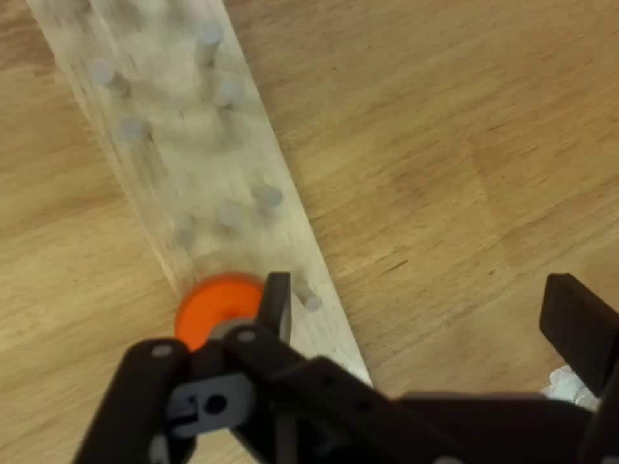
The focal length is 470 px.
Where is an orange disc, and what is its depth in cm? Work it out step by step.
Location: (224, 298)
Edges: (174, 329), (260, 281)
Span in pixels = sqrt((260 - 174)**2 + (329 - 281)**2) = 98 px
Physical span ~ 3.4 cm
Depth = focal length * physical span / span in pixels = 470 * 3.4 / 98 = 16.3 cm
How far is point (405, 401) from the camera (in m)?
0.096
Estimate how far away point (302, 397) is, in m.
0.088
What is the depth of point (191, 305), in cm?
16.5
